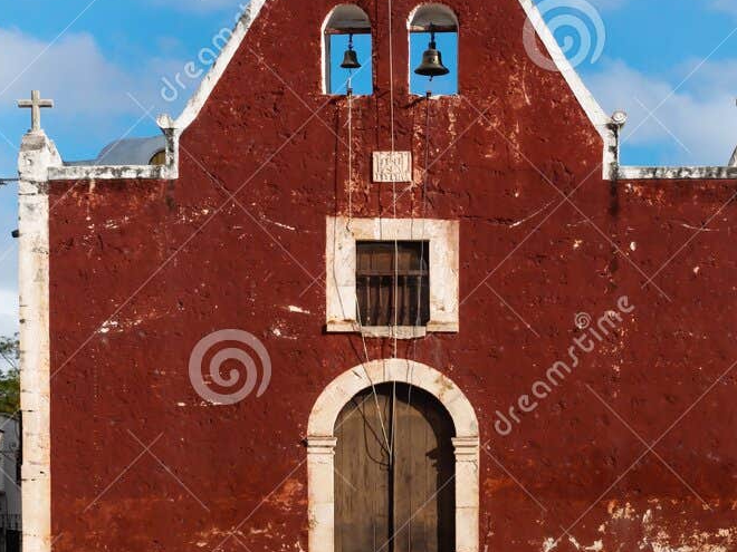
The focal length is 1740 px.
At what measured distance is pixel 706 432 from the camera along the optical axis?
21.0m

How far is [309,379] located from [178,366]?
160 centimetres

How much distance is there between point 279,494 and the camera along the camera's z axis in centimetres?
2102

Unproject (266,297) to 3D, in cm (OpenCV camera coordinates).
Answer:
(-124, 26, 2121)

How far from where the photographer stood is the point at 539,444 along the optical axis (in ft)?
69.1

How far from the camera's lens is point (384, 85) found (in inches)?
845

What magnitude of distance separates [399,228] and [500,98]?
2.05m

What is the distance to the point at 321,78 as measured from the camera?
21.4 metres

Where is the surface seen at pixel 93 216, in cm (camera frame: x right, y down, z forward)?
(-337, -73, 2133)

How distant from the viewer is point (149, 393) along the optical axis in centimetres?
2111

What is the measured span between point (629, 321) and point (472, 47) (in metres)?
3.89

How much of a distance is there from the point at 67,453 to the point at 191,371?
5.84ft

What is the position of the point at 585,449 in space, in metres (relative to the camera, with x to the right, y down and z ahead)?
(2.63, 2.10, 21.04)

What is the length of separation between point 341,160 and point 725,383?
17.7 feet

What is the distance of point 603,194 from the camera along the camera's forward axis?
21.3 meters

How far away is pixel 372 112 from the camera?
70.3 feet

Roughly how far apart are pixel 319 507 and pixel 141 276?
3551 mm

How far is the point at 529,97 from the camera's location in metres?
21.5
